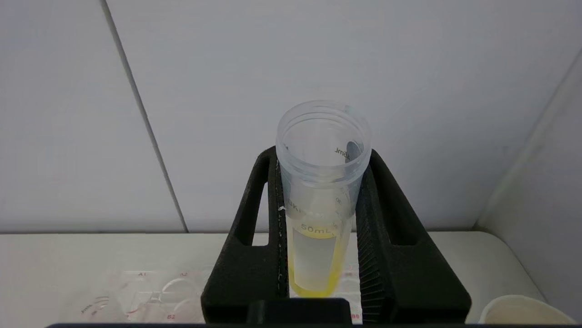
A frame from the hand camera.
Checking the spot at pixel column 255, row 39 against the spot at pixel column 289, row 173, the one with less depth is the spot at pixel column 289, row 173.
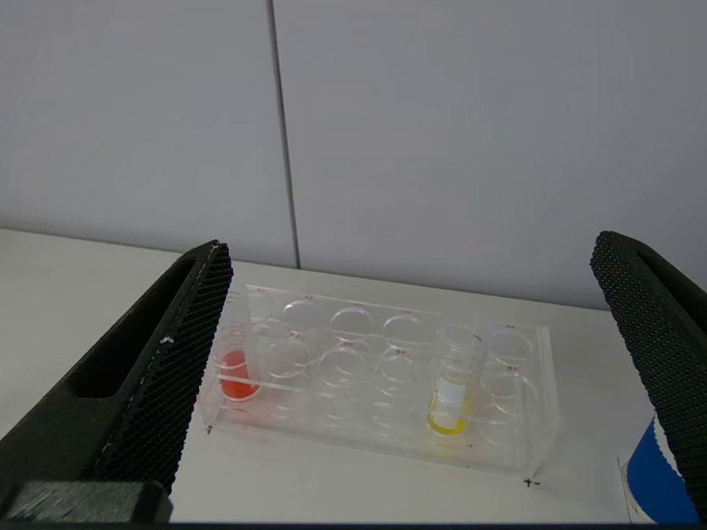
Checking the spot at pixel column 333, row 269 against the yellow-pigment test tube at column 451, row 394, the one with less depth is the yellow-pigment test tube at column 451, row 394.
